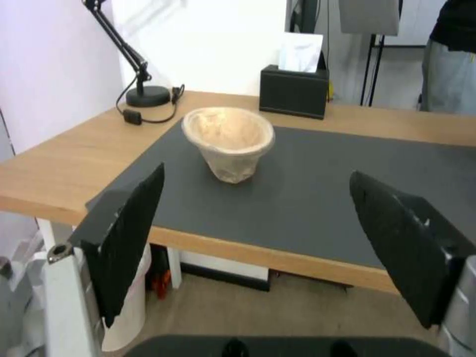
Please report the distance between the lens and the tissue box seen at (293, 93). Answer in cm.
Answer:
About 70.7 cm.
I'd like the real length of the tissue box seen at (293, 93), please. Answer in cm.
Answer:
around 19.3 cm
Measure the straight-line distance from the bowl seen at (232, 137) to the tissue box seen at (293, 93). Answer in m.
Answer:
It comes to 0.295 m.
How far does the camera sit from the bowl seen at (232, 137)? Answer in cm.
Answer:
I'd say 50.4 cm.
